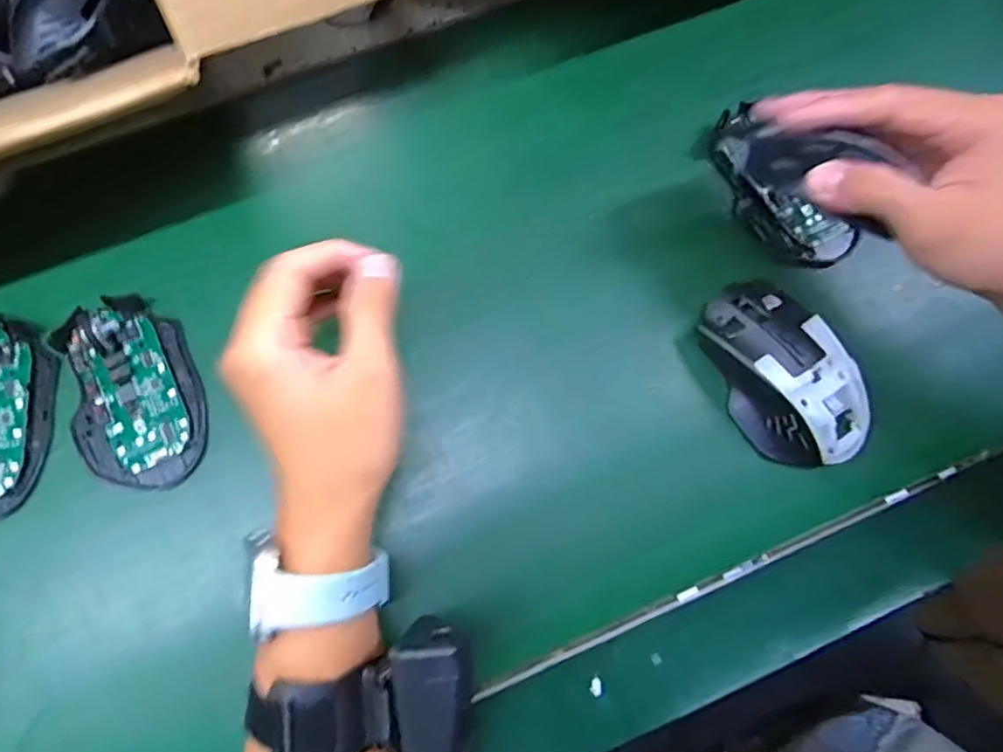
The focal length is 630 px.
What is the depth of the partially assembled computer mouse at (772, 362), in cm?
36.6
